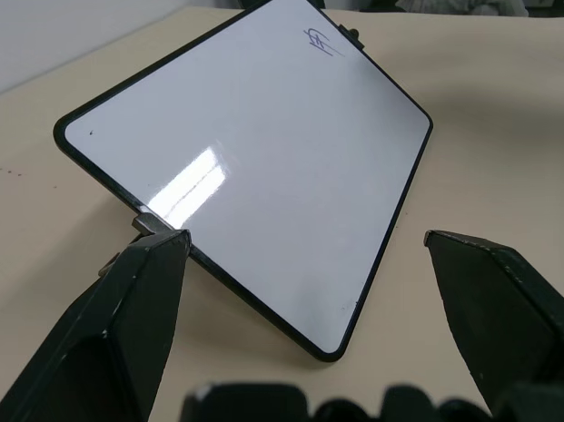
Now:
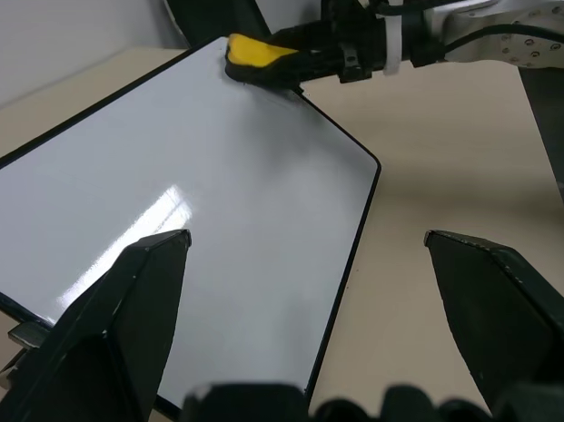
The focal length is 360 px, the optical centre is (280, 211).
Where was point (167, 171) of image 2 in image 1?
[245, 109]
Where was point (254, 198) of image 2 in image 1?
[317, 139]
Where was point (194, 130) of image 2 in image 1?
[267, 75]
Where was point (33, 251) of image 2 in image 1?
[145, 162]
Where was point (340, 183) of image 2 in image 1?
[393, 135]
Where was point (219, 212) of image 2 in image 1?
[287, 148]
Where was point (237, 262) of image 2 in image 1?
[302, 192]
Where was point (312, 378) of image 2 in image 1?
[362, 294]
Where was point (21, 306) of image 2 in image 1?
[139, 202]
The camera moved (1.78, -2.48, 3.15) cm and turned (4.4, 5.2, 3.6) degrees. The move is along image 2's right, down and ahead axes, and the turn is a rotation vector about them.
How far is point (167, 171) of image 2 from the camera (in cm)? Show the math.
In image 1: (245, 109)
Lens distortion: small
Without the rotation = (245, 109) rotated by (-4.4, -5.2, -3.6) degrees = (207, 140)
Disparity in x = 207 - 167 = 40 px
Pixels from centre = 207 - 280 = -73 px
Depth = (focal length * move right - pixels from centre * move ahead) / disparity = (360 * 1.78 - (-73) * 3.15) / 40 = (640.8 - (-229.95)) / 40 = 870.75 / 40 = 21.8 cm
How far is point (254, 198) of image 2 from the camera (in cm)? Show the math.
In image 1: (317, 139)
Lens distortion: small
Without the rotation = (317, 139) rotated by (-4.4, -5.2, -3.6) degrees = (280, 167)
Disparity in y = 167 - 198 = -31 px
Pixels from centre = 167 - 211 = -44 px
Depth = (focal length * move down - pixels from centre * move ahead) / disparity = (360 * (-2.48) - (-44) * 3.15) / (-31) = (-892.8 - (-138.6)) / (-31) = -754.2 / (-31) = 24.3 cm
